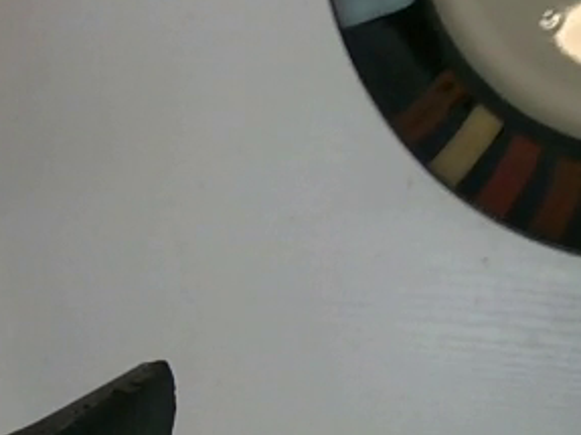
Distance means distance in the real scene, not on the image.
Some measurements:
- Please estimate how far the spot at x=557, y=189 lies from the spot at x=316, y=81.
- 5 inches
- Distance, the spot at x=55, y=201 to the spot at x=411, y=51?
- 10 inches
- The spot at x=25, y=349 vs the spot at x=557, y=189, which is nearer the lens?
- the spot at x=557, y=189
